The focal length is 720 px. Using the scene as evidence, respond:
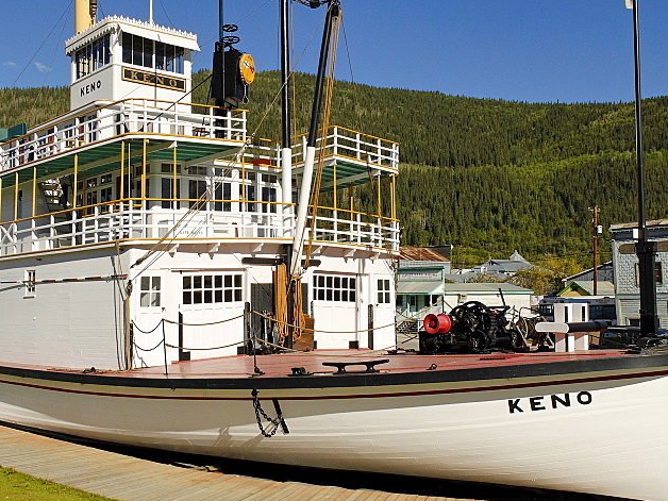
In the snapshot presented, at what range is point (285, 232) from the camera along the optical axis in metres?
14.4

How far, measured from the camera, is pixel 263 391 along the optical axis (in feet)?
33.1

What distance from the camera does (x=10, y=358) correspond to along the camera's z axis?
1517 centimetres

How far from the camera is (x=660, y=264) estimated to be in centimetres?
3513

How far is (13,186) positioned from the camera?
17.7 metres

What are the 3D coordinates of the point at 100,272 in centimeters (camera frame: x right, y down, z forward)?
(-429, 41, 1280)

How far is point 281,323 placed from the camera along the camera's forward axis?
13.4m

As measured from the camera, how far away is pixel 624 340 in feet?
34.7

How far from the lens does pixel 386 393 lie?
9.37 metres

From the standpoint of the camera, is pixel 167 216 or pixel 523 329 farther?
pixel 167 216

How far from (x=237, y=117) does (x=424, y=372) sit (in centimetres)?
824

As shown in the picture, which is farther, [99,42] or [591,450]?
[99,42]

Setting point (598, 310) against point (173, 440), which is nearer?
point (173, 440)

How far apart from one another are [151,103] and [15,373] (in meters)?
7.62

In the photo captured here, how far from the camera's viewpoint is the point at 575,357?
29.7 feet

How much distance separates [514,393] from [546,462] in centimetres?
98

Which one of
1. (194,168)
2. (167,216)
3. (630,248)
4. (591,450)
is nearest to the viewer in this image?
(591,450)

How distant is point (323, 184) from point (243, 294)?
445 centimetres

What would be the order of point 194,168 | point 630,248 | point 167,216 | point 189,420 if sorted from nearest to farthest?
point 189,420 < point 167,216 < point 194,168 < point 630,248

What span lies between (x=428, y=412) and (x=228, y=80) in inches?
372

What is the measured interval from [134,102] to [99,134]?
1.16m

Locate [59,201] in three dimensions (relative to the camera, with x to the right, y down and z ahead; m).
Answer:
(-6.54, -1.17, 16.49)

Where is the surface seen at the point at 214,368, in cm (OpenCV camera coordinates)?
(-199, 195, 1173)
